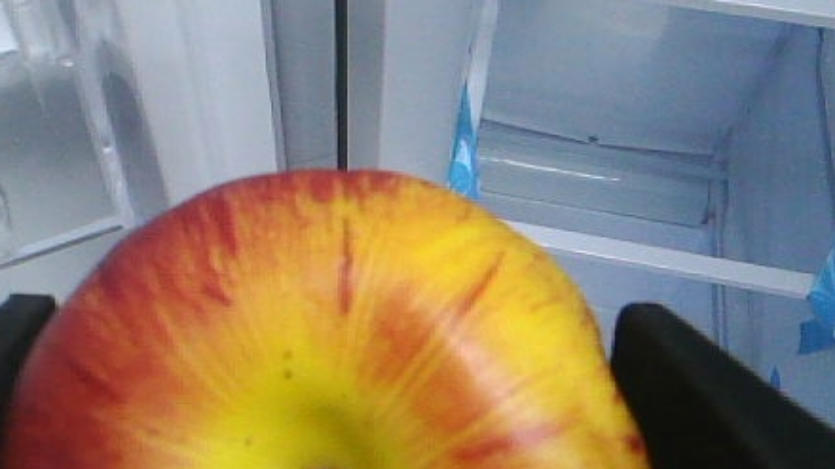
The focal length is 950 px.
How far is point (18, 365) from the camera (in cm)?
10.1
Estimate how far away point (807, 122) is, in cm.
80.3
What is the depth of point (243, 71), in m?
0.270
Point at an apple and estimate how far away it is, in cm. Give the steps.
Pixel: (325, 401)
Opposite edges: (14, 394), (619, 394)
Apparent span = 619 − 14 = 605 px
Real span ≈ 6.1 cm
Distance = focal length × real span ÷ apparent span = 950 × 6.1 ÷ 605 = 9.6 cm
